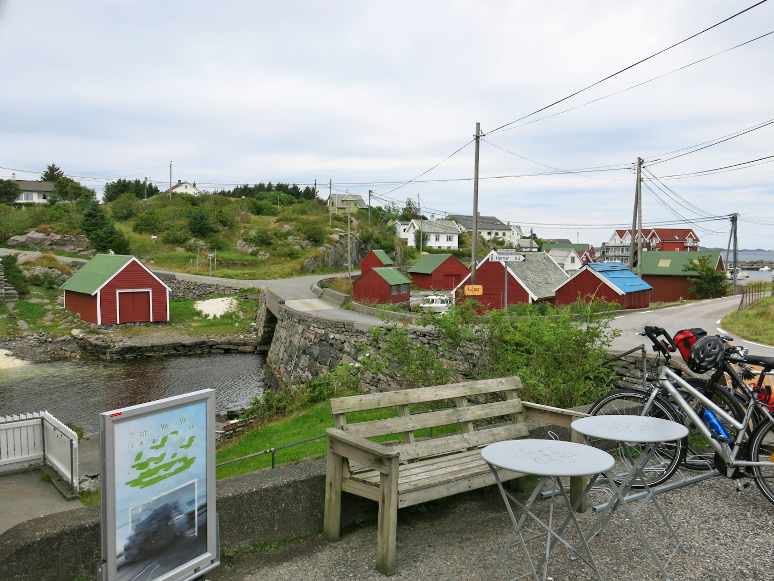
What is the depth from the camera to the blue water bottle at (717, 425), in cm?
473.4
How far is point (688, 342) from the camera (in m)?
5.062
